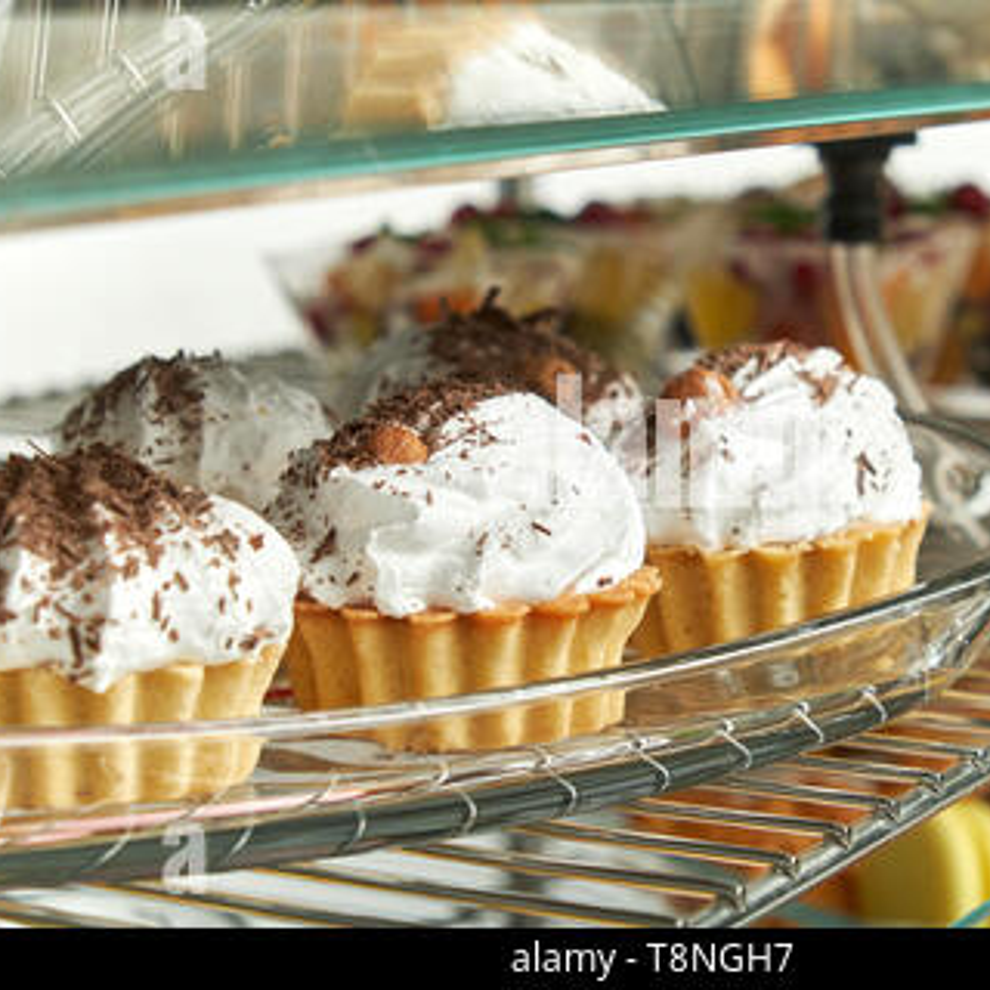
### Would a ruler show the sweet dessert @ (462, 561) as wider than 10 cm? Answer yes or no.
No.

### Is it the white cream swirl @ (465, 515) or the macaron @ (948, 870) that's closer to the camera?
The white cream swirl.

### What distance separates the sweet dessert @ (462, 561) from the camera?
60.3 cm.

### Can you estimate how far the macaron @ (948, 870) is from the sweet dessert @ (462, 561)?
16.1 cm.

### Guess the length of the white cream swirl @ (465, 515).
7.0 cm.

